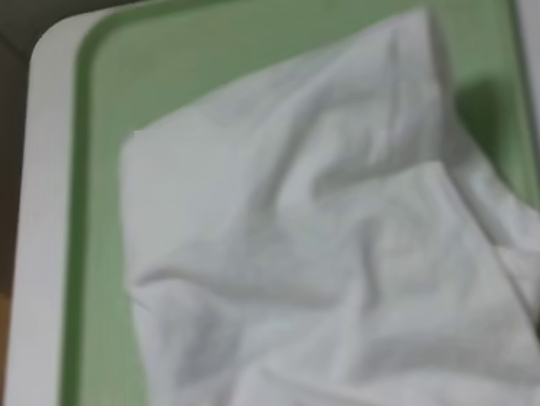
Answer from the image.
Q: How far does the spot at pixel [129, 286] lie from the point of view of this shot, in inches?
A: ~16.7 inches
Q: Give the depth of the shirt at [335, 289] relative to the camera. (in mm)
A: ~404 millimetres
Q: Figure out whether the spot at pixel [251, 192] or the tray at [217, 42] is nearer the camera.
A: The spot at pixel [251, 192]
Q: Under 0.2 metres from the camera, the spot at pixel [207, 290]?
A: No
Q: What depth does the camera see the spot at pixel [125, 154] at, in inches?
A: ~17.4 inches
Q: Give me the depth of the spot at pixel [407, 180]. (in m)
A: ~0.407 metres
